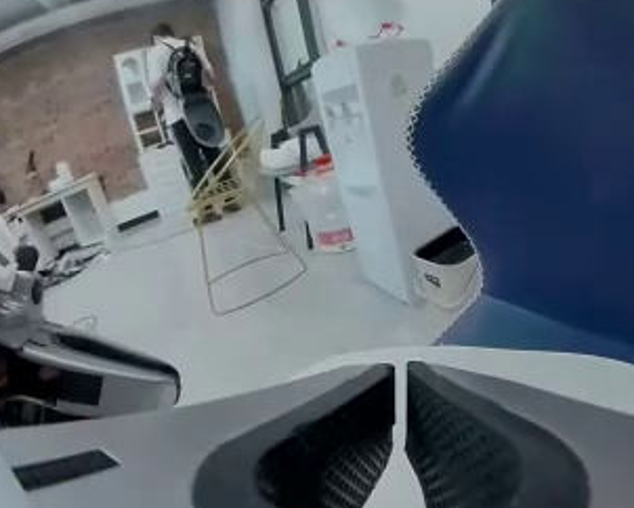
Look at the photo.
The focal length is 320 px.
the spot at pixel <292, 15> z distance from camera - 7.6 ft.
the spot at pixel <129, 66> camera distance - 10.2 ft.
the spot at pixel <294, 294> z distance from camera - 4.8 ft.
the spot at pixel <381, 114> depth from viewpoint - 2.6 ft.
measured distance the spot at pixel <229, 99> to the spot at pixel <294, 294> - 10.3 ft.
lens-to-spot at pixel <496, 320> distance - 1.1 ft.
